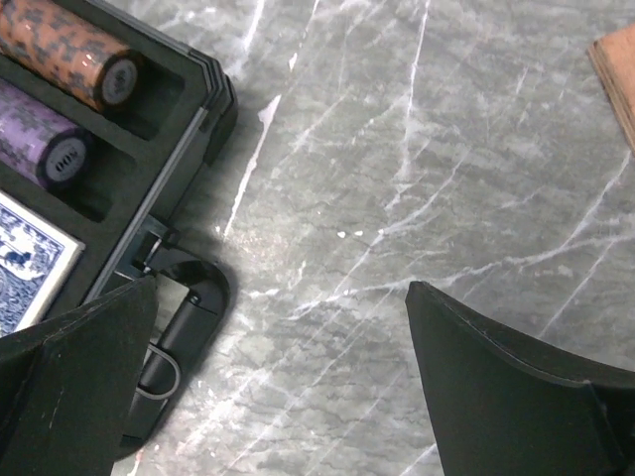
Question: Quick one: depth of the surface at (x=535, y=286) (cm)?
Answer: 25.9cm

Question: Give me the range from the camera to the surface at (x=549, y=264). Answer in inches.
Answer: 10.2in

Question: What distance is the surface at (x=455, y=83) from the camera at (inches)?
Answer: 10.7in

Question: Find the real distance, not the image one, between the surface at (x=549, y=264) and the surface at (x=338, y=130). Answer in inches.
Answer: 5.9in

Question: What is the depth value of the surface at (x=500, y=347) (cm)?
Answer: 9.0cm

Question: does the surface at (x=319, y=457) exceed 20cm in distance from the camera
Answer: yes

